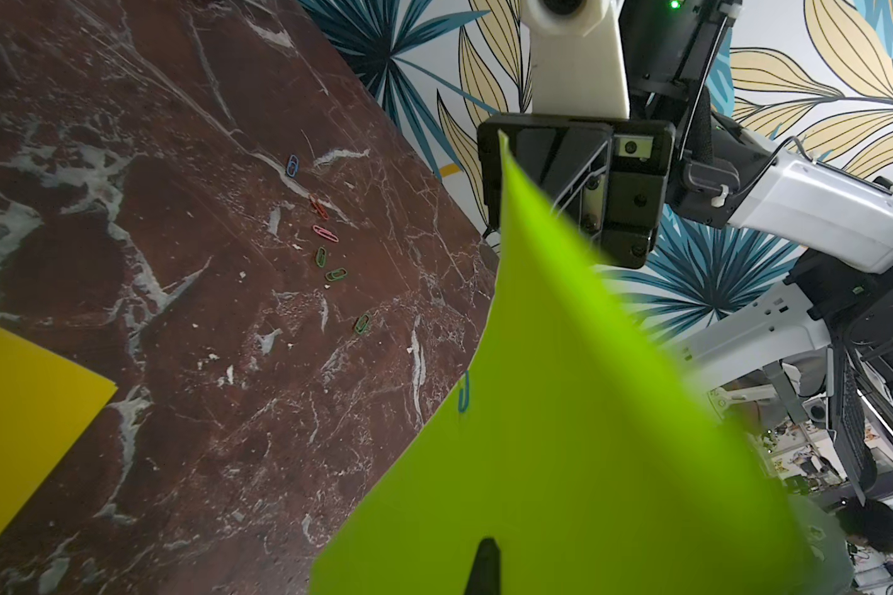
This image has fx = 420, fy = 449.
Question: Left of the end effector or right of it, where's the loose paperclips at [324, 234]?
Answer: Left

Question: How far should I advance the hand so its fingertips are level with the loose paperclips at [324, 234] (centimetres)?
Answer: About 33.6 cm

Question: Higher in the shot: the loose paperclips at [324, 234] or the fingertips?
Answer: The loose paperclips at [324, 234]

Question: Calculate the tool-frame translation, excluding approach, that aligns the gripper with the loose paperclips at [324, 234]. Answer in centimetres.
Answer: 16.9 cm to the left and 3.4 cm down

